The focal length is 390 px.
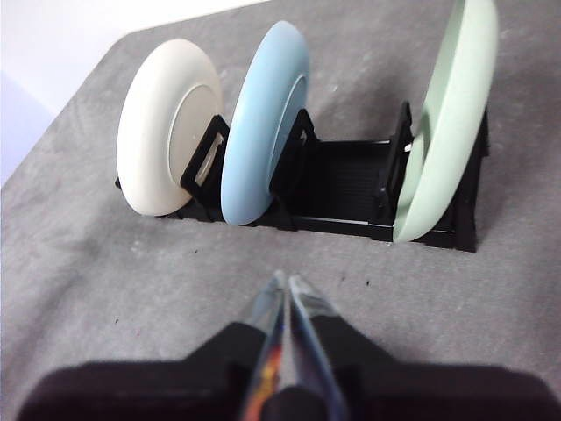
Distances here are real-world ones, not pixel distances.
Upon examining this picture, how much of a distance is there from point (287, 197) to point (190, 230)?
0.497ft

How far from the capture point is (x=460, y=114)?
22.4cm

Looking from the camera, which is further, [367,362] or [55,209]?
[55,209]

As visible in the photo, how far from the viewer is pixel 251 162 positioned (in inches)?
12.27

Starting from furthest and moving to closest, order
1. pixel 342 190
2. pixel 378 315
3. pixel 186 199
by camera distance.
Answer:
pixel 186 199 → pixel 342 190 → pixel 378 315

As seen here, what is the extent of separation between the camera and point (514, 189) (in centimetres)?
35.9

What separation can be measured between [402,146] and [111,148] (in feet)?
1.718

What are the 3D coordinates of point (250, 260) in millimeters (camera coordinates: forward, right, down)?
(438, -41, 57)

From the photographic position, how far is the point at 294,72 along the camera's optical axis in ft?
1.124

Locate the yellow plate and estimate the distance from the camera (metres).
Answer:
(167,123), 0.381 metres

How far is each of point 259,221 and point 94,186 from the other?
1.166 feet

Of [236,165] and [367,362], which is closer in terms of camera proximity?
[367,362]

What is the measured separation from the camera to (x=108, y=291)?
50.3cm

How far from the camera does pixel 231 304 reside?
0.414m

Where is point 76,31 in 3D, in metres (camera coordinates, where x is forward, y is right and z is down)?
(0.875, -0.465, -0.393)

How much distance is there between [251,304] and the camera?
105mm

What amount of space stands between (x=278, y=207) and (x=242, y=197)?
0.092m

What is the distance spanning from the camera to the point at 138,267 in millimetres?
504
